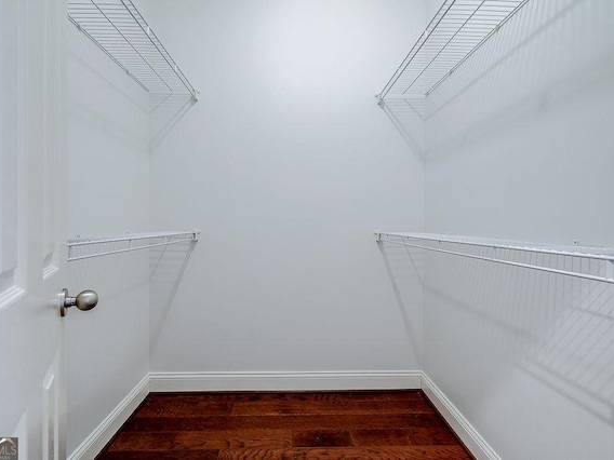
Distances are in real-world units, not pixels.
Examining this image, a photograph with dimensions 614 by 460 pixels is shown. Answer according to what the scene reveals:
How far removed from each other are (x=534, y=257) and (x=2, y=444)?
1.37 metres

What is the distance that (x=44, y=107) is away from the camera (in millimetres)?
531

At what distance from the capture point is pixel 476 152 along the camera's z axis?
141 cm

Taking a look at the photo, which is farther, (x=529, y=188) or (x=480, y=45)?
(x=480, y=45)

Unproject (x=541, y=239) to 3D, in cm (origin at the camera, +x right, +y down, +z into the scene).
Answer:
(78, 3, 105)

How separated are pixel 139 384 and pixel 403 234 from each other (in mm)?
1651

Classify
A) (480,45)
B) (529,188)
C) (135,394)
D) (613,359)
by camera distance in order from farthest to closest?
(135,394), (480,45), (529,188), (613,359)

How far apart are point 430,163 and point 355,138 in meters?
0.47

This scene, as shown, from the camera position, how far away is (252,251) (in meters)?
1.84

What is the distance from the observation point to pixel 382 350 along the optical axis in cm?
188

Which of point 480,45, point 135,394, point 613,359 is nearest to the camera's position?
point 613,359

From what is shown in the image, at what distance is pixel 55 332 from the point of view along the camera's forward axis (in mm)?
580

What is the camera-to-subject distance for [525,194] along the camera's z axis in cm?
111

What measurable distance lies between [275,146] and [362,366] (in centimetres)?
144

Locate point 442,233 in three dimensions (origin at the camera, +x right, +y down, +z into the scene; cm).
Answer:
(73, 2, 168)

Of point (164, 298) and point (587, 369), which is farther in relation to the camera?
point (164, 298)

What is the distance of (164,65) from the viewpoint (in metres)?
1.74

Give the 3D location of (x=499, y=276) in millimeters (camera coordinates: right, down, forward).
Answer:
(758, 185, 1234)

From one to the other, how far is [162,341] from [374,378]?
130 centimetres

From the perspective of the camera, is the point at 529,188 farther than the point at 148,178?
No

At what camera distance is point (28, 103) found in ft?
1.52

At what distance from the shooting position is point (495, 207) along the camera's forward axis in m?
1.27

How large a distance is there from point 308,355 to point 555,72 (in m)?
1.71
